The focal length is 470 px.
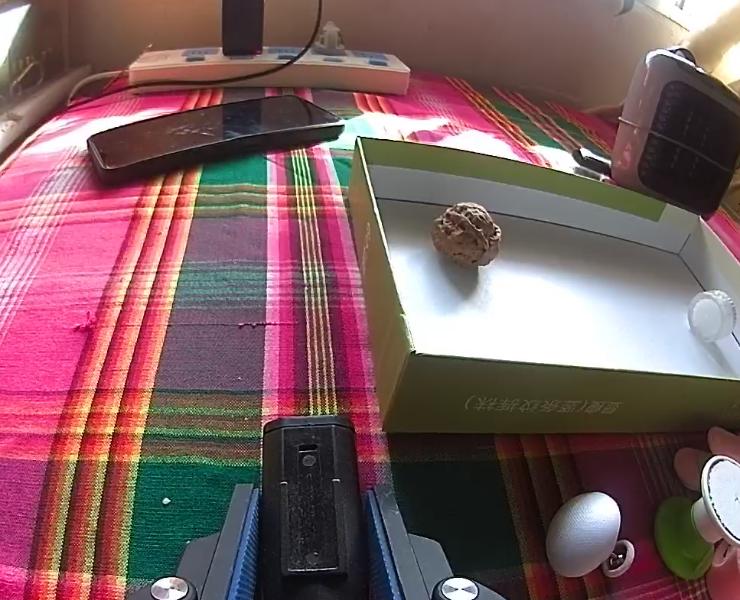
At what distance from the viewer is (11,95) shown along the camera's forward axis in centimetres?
34.4

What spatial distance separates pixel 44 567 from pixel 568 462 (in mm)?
169

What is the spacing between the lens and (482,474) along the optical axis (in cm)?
13.8

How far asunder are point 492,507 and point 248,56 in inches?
16.18

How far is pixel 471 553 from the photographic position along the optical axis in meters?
0.118

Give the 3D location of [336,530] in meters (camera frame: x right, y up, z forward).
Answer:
(-0.007, -0.051, 0.096)

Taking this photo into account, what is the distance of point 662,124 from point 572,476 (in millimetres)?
303

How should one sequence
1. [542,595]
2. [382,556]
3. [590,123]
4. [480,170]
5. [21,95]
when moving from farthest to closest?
[590,123] → [21,95] → [480,170] → [542,595] → [382,556]

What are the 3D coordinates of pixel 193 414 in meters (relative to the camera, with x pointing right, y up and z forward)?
(-0.054, -0.035, 0.136)

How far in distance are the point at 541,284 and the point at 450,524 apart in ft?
0.432

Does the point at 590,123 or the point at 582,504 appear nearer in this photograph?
the point at 582,504

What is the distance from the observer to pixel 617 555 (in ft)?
0.380

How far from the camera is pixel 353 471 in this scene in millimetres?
110

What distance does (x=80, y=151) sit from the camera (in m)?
0.259

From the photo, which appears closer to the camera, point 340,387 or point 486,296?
point 340,387

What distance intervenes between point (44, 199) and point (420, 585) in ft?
0.858

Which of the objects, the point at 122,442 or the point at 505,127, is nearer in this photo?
the point at 122,442

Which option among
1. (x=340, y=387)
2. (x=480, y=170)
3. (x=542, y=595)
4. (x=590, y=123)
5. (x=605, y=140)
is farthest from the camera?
(x=590, y=123)

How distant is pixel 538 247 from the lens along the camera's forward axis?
241 millimetres

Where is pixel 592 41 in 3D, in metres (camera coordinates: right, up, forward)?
(0.306, 0.360, 0.519)

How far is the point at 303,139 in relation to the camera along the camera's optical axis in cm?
29.0

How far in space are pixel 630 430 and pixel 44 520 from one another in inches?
7.87

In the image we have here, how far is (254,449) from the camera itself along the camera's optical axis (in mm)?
131
